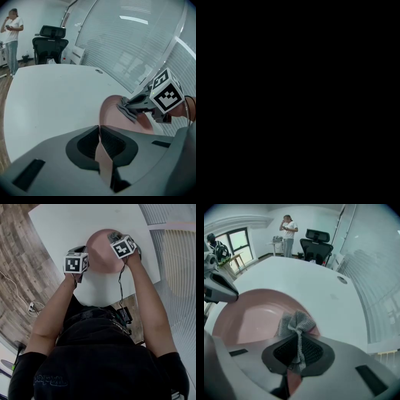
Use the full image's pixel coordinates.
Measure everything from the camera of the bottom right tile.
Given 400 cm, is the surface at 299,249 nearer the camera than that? Yes.
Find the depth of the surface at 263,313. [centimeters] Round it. 12 cm.
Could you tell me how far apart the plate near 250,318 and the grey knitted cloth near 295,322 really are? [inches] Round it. 4 in.
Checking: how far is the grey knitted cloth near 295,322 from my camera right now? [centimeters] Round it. 11 cm.
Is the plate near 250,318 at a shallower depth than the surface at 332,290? Yes.
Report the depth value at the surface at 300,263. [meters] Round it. 0.30 m.
